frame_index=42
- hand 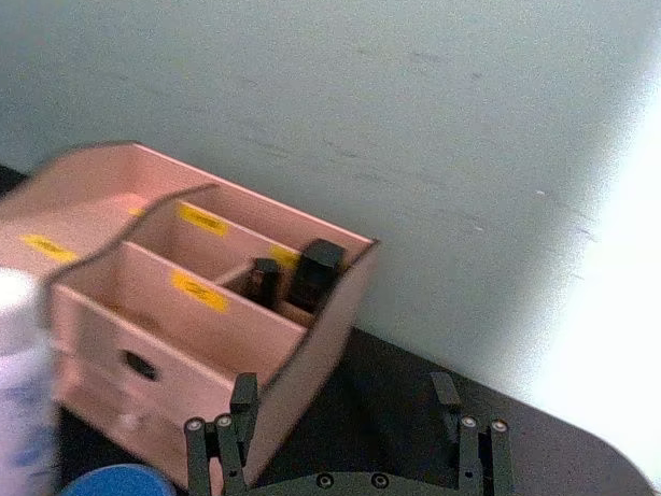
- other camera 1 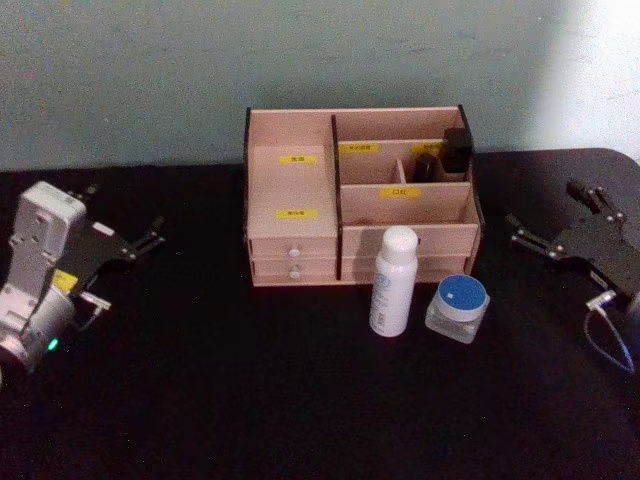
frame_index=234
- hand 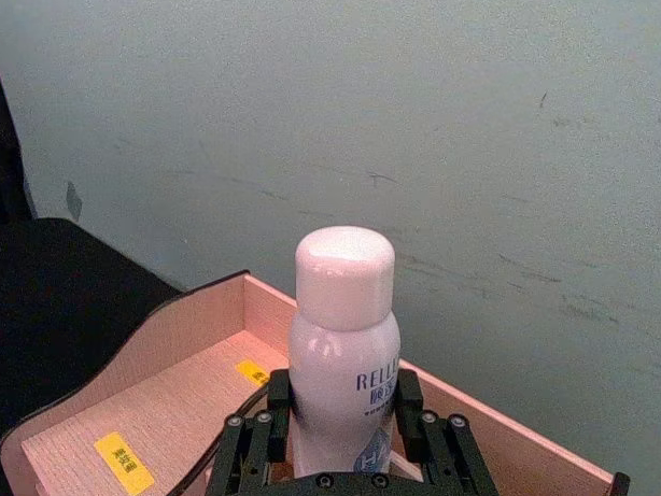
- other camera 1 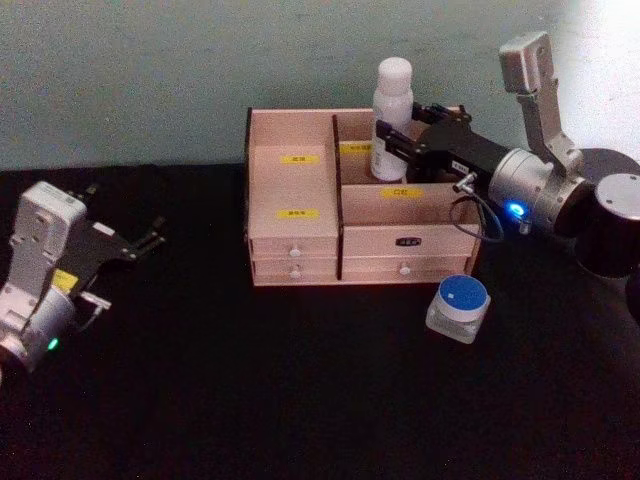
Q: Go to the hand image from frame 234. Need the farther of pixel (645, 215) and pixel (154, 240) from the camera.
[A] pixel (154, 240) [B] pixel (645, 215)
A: A
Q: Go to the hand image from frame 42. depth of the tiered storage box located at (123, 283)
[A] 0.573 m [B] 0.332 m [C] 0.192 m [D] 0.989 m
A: B
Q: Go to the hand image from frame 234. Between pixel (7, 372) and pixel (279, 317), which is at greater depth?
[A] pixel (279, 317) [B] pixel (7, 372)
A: B
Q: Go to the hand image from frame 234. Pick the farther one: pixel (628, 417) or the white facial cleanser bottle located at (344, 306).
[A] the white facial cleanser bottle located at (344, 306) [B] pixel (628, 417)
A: B
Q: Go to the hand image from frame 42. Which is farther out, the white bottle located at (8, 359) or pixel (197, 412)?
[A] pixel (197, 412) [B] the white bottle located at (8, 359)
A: A
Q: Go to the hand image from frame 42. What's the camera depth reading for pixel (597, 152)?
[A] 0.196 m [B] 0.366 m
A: B
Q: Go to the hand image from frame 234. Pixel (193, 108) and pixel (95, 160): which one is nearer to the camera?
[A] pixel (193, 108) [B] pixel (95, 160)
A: A
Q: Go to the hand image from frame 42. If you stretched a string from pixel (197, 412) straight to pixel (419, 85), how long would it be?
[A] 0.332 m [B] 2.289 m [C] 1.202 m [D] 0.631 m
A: A
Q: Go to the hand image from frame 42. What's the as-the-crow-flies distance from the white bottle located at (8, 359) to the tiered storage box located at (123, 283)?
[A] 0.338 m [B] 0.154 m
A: B
